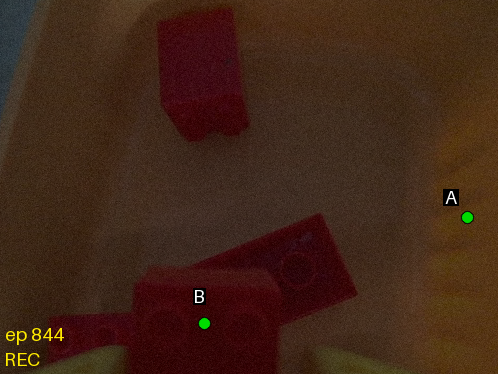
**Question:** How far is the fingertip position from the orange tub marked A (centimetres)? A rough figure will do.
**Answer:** 10 centimeters

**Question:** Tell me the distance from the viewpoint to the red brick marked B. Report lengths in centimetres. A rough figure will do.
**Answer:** 8 centimeters

